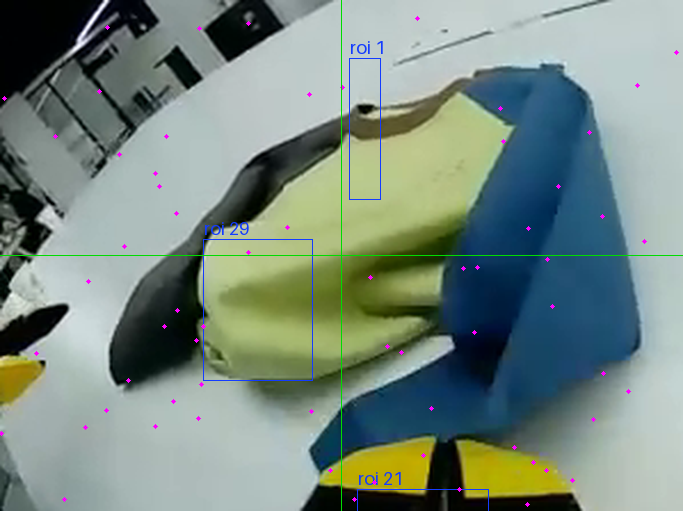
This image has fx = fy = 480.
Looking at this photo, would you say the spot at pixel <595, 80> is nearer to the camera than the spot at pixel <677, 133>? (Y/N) N
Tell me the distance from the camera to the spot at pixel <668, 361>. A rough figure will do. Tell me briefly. 14cm.
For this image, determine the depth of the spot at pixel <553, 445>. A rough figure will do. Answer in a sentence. The depth is 15cm.
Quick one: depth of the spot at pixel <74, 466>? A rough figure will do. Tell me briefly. Estimated at 35cm.
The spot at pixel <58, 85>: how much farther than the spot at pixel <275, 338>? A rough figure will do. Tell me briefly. Around 531cm deeper.
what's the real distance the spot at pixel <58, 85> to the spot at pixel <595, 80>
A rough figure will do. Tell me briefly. Around 704cm.
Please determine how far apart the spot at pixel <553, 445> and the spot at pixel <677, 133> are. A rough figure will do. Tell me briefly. Best guess: 17cm.
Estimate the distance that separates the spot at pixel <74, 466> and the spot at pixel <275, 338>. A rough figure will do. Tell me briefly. Best guess: 28cm.
